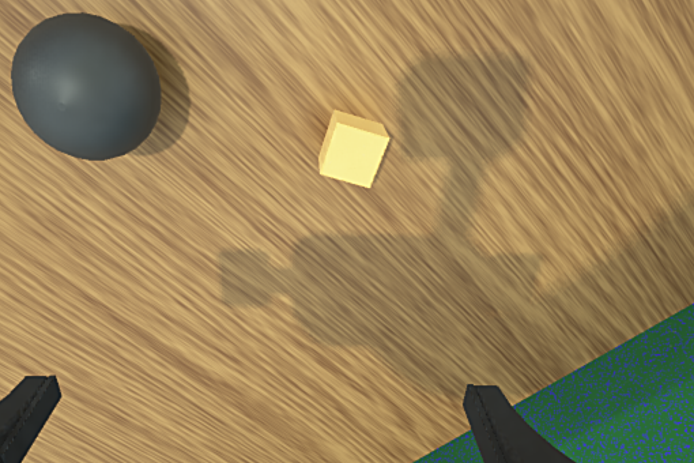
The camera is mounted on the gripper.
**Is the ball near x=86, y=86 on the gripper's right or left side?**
Left

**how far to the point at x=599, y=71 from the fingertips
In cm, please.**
Approx. 20.7 centimetres

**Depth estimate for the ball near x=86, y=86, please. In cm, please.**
Approx. 16.9 centimetres

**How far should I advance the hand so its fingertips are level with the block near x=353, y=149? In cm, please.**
Approx. 12.0 centimetres

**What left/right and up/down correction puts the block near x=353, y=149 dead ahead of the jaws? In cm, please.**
3.0 centimetres to the right, 2.5 centimetres up

